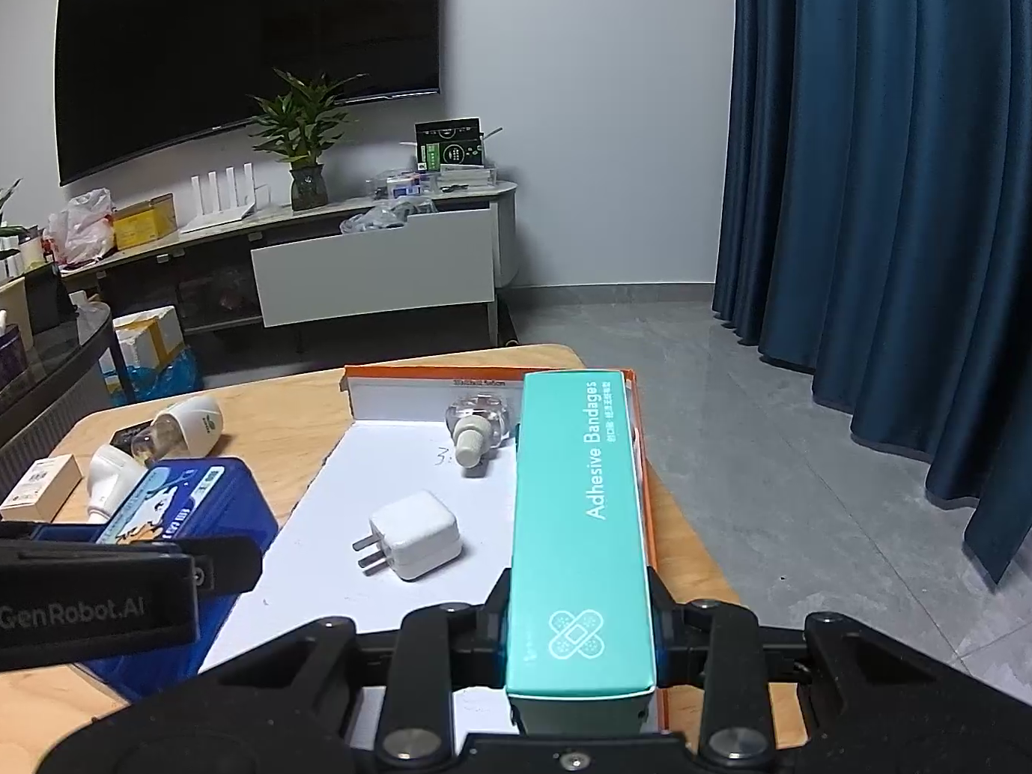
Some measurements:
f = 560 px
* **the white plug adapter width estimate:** 0.04 m
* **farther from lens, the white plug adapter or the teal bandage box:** The white plug adapter
